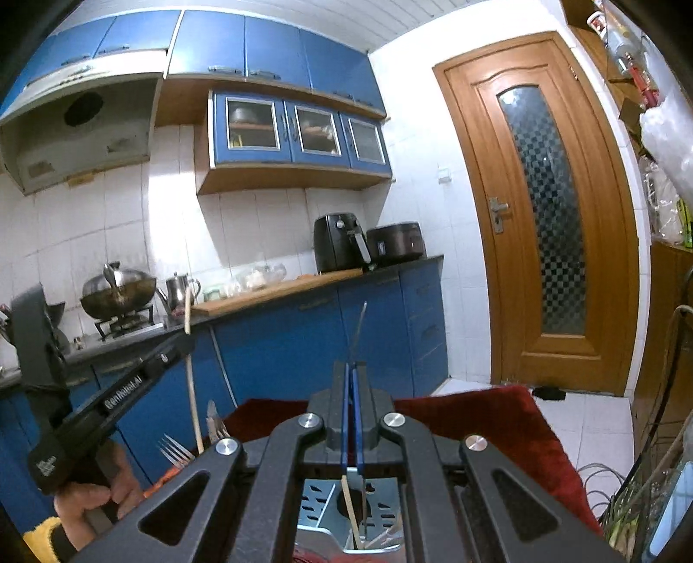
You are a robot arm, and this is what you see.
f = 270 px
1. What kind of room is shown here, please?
A kitchen
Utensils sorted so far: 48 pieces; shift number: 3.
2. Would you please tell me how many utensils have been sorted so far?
48 pieces
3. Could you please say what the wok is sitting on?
The stove burner
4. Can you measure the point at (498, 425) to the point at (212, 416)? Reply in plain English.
Straight-line distance, the point at (498, 425) to the point at (212, 416): 36.7 cm.
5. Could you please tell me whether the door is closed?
Yes, it is closed.
